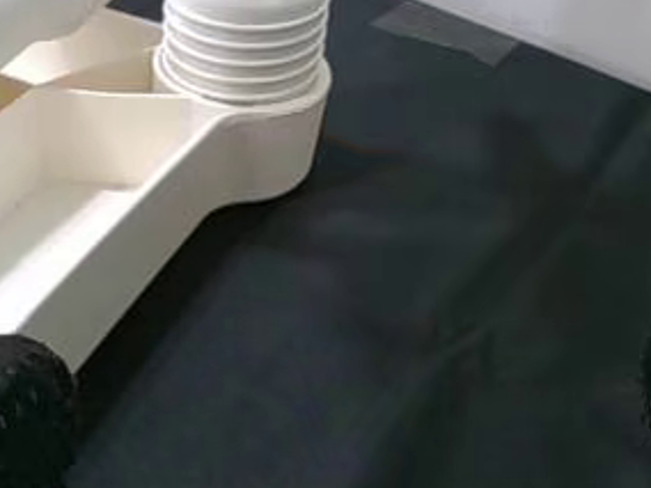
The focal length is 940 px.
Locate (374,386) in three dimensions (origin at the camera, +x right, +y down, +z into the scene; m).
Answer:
(0.013, 0.038, 0.248)

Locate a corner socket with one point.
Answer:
(248,145)

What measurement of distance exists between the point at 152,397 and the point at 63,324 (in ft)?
0.097

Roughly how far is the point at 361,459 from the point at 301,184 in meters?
0.109

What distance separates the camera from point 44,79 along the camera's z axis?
0.304 meters

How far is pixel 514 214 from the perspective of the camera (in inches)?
12.46

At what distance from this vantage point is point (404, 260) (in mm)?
288

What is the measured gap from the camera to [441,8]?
43.9 centimetres

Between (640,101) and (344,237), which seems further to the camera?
(640,101)

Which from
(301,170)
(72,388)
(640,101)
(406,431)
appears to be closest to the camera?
(72,388)

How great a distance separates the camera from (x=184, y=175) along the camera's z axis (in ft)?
0.872

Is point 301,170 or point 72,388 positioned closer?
point 72,388

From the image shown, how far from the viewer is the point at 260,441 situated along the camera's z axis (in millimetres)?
230

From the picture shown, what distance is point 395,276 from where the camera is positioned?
11.10 inches

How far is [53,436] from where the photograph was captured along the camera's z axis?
9.1 centimetres

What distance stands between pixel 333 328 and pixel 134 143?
8.4 cm

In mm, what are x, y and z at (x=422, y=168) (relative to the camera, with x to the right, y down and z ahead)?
(34, -26, 328)

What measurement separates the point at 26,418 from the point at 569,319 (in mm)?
220
